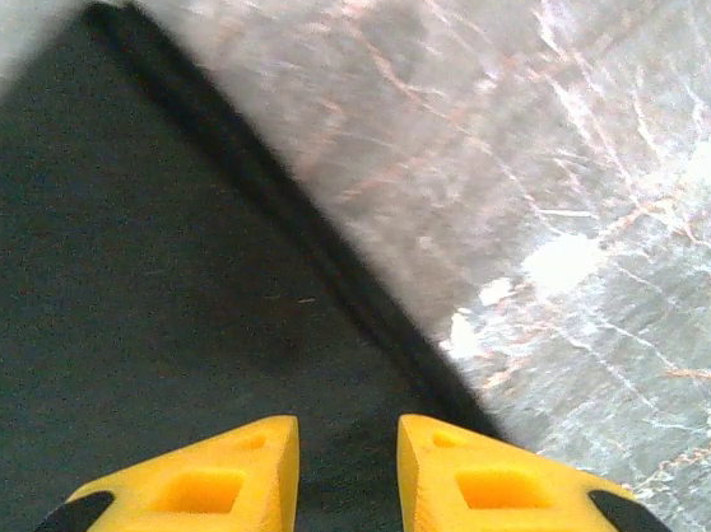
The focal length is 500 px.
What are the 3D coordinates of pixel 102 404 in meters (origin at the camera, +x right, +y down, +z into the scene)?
(-0.059, 0.032, 0.116)

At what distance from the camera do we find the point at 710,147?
0.321ft

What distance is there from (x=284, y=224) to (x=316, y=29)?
0.037 m

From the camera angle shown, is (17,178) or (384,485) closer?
(17,178)

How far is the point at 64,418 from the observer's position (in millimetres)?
117

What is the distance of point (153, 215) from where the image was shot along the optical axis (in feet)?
0.326

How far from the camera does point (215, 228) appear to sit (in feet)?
0.330

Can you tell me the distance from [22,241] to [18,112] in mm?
26

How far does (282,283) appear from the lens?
105 mm

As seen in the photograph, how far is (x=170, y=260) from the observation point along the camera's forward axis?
0.103 meters

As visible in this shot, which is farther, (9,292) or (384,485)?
(384,485)

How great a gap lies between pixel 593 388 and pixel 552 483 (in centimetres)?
5.9

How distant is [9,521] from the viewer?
0.129 metres

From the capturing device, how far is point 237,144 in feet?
0.313

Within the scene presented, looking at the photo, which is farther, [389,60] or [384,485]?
[384,485]

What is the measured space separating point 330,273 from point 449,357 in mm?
34

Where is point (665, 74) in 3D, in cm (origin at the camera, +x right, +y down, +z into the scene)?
(5.8, -3.6, 9.3)

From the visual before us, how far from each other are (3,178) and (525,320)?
112mm

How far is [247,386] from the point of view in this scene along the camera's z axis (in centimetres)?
11.5

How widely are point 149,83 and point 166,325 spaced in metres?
0.050

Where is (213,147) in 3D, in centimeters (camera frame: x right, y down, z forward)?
(-2.7, -2.3, 9.5)
